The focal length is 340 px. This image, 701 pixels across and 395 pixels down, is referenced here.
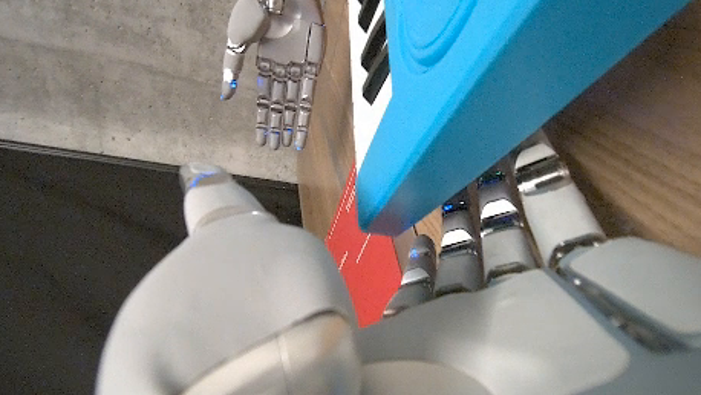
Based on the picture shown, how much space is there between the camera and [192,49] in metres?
0.90

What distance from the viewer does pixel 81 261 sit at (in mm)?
671

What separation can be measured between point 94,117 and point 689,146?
1.14 meters

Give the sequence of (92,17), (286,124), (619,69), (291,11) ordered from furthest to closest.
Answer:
(92,17) → (286,124) → (291,11) → (619,69)

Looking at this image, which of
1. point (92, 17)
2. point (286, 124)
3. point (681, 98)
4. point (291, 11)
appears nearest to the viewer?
point (681, 98)

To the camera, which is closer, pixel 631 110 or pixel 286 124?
pixel 631 110

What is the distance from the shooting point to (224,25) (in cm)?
88.3

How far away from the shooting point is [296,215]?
37.47 inches

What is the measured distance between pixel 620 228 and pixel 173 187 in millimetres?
942

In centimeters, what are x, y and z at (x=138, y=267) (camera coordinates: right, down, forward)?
(-40.8, 12.6, 68.7)

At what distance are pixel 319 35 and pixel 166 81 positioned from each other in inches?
24.78

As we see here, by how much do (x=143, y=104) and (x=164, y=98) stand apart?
2.18 inches

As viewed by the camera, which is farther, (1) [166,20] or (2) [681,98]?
(1) [166,20]

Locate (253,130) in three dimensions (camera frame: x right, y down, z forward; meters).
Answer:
(-0.281, -0.177, 1.029)

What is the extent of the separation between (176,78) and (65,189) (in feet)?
1.13

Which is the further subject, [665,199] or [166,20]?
[166,20]

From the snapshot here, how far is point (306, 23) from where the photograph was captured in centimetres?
46.4

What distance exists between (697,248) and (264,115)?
18.82 inches

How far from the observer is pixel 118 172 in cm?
88.9

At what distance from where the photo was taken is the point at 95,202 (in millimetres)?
793

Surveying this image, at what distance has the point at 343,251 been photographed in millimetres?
384

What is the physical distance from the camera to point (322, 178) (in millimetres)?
705

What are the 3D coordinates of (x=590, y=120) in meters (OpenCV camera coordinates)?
(0.116, -0.034, 0.157)
